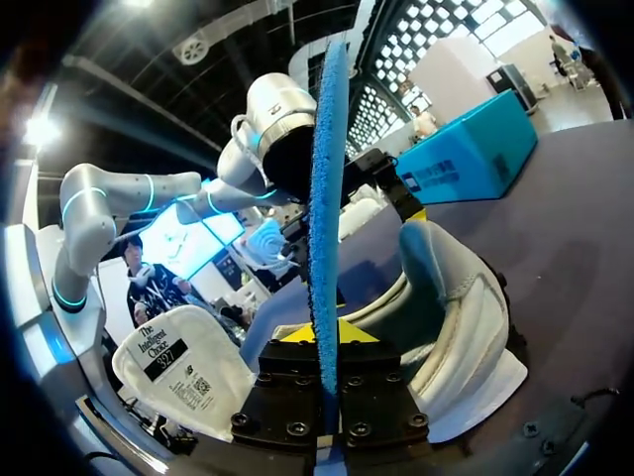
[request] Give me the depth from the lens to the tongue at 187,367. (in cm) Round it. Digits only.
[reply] 9
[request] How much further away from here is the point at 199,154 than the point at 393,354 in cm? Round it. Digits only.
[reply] 472
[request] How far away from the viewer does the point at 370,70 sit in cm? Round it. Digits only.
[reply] 568
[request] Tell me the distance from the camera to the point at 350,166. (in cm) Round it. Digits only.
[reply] 19
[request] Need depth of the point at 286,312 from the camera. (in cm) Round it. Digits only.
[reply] 52
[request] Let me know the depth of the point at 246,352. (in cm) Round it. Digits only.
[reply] 45
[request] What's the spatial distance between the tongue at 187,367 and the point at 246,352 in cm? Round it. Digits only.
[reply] 43
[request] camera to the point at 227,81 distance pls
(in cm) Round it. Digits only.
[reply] 353
